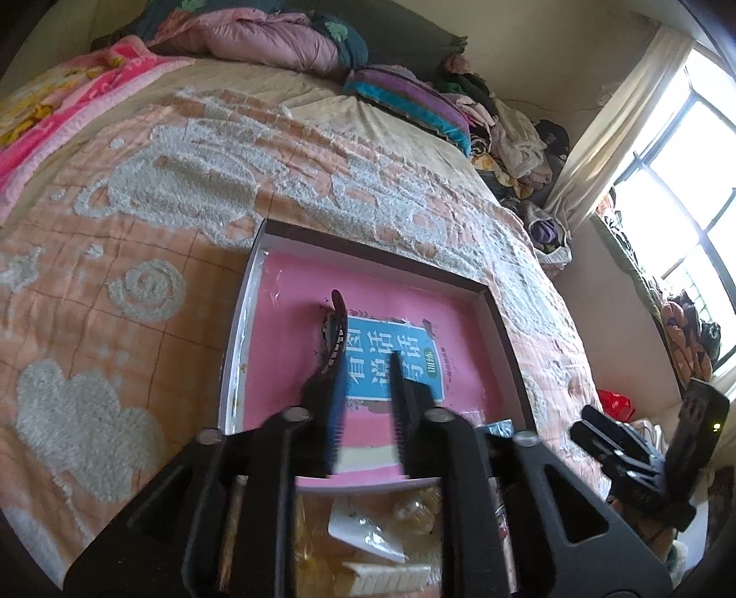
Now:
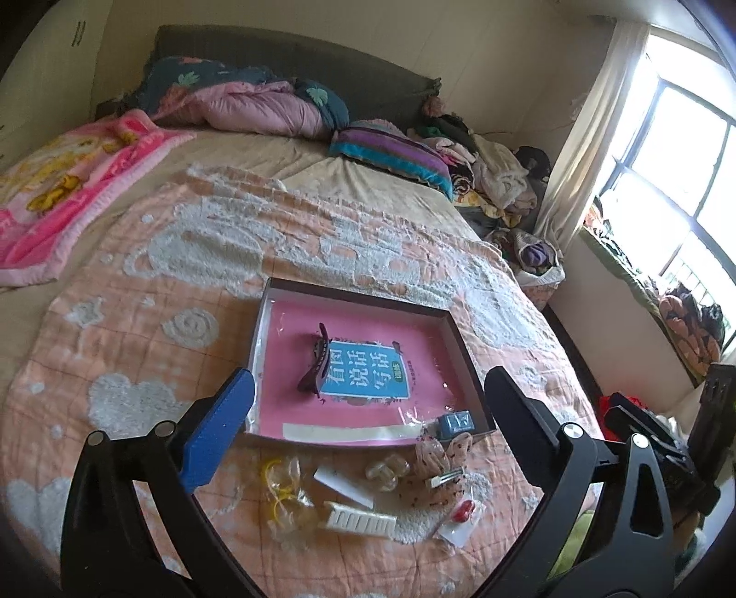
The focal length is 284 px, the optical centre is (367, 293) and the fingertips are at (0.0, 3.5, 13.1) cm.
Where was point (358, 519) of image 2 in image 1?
[387, 580]
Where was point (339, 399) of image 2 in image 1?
[357, 404]
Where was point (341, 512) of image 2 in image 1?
[367, 576]
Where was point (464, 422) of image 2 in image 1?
[507, 434]
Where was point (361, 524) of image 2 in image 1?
[390, 584]
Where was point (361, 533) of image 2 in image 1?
[390, 592]
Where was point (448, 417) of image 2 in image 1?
[490, 429]
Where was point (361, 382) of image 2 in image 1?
[387, 379]
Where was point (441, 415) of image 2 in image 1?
[482, 425]
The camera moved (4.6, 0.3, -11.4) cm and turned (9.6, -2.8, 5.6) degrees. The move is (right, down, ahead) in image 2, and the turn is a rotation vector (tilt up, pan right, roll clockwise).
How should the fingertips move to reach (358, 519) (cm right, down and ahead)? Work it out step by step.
Same point in image 1: (387, 580)
Lens distortion: too large to triangulate
Depth by eye ≈ 19.4 cm
Right of the camera ≈ -0.8 cm
Down from the camera ≈ 20.2 cm
From the fingertips = (right, down, depth) − fingertips = (-0.8, 20.2, 19.4) − (0.0, 3.5, 13.1) = (-0.8, 16.7, 6.3) cm
Would the fingertips close on that exact spot? no
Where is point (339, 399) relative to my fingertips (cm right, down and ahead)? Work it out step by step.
Same point in image 1: (357, 404)
Lens distortion: small
With the camera's turn undone = (357, 404) rotated by (-9.6, 2.8, -5.6) degrees = (385, 463)
Shift in y = 463 − 399 = 64 px
Pixels from centre = 463 − 293 = 170 px
Depth = (focal length × move down − pixels from centre × move ahead) ÷ shift = (284 × 0.3 − 170 × (-11.4)) ÷ 64 = (85.2 − (-1938)) ÷ 64 = 2023.2 ÷ 64 = 31.6 cm
Right of the camera ≈ -3.3 cm
Down from the camera ≈ 12.4 cm
From the fingertips = (right, down, depth) − fingertips = (-3.3, 12.4, 31.6) − (0.0, 3.5, 13.1) = (-3.3, 8.9, 18.5) cm
Would the fingertips close on that exact spot? no
